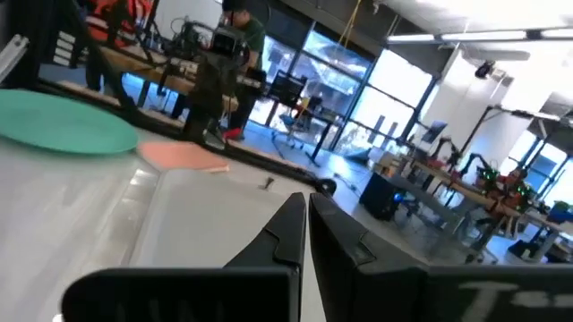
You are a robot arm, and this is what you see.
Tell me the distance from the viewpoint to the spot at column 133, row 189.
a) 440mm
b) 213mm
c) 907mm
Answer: a
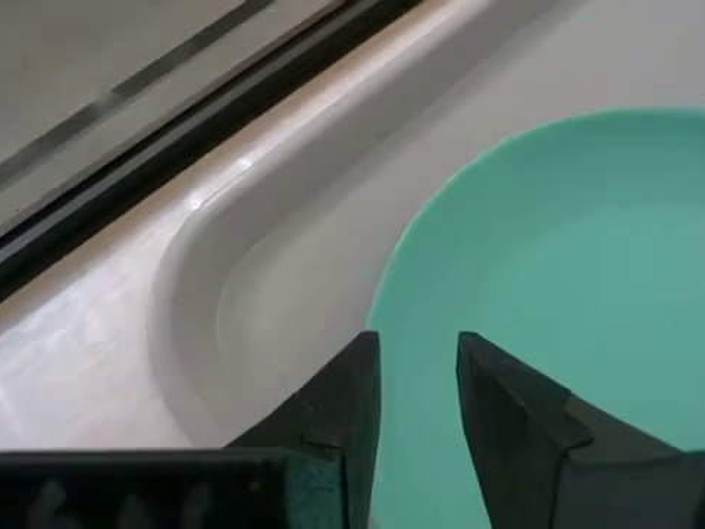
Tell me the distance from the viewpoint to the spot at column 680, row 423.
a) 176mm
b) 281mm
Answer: a
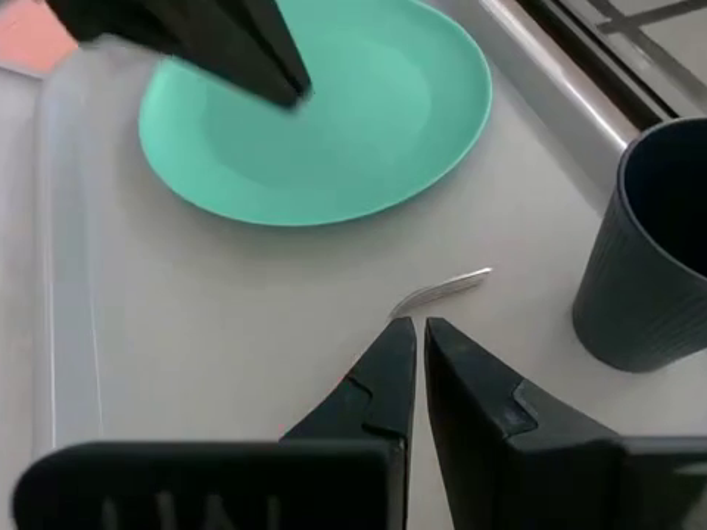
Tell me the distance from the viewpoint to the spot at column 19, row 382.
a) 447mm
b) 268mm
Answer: b
